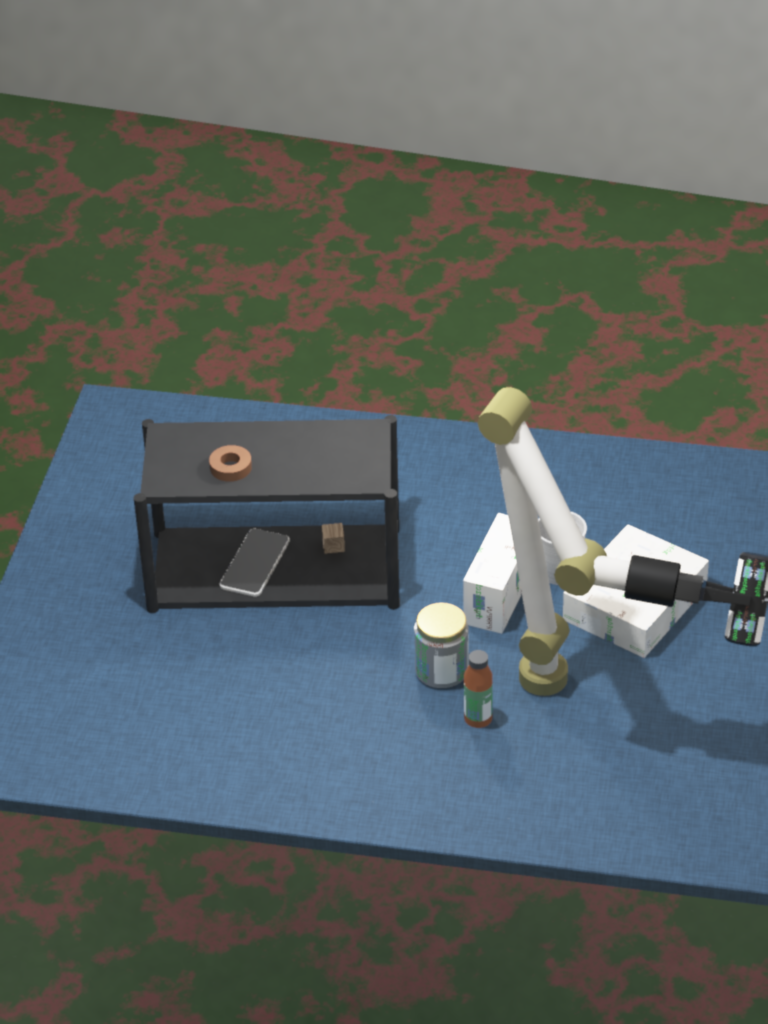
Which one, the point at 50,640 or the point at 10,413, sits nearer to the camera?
the point at 50,640

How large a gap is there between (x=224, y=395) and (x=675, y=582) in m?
2.427

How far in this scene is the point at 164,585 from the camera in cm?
428.1

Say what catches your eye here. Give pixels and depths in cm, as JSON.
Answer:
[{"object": "can", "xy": [752, 614], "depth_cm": 375.9}]

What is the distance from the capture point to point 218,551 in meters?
4.340

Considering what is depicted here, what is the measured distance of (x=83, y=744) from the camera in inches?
158.87

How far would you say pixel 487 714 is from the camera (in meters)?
4.029

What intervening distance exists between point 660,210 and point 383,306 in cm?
80.5

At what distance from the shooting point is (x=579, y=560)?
12.418ft

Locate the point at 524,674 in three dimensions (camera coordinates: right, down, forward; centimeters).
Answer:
(22.4, 25.9, 408.2)

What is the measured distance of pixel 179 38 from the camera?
22.077 ft

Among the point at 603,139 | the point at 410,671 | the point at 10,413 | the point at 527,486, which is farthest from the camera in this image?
the point at 603,139

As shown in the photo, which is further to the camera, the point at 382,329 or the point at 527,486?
the point at 382,329

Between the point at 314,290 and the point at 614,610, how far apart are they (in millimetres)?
2354

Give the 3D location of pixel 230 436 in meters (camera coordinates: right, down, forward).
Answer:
(-0.252, -0.124, 4.200)

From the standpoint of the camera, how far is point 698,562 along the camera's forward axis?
422.1 cm

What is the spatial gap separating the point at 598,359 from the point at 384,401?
0.530m

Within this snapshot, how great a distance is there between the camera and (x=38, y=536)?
4400mm
